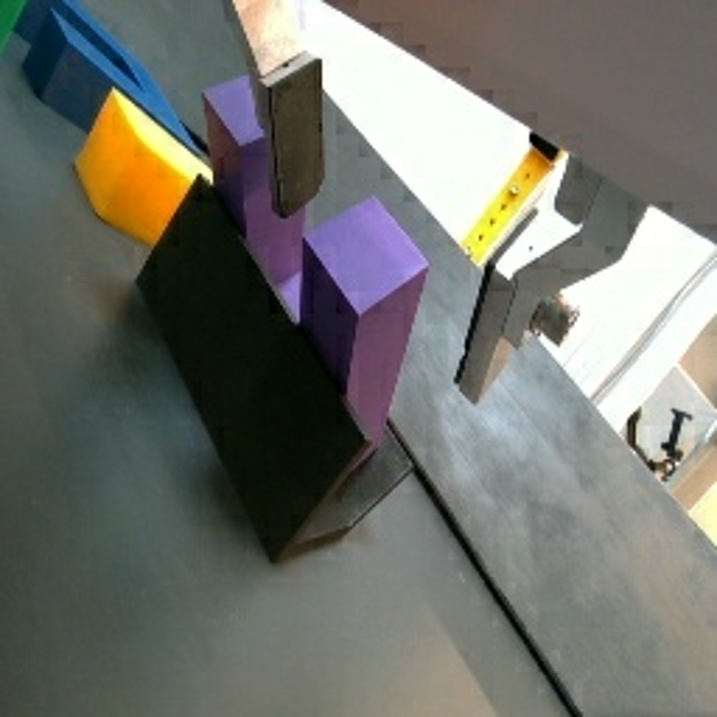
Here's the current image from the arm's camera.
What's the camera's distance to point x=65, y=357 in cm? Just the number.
13.7
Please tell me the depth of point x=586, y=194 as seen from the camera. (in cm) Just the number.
9.0
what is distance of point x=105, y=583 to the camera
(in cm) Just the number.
10.2
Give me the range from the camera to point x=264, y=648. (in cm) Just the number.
12.8
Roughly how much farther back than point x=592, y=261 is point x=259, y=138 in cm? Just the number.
7.1
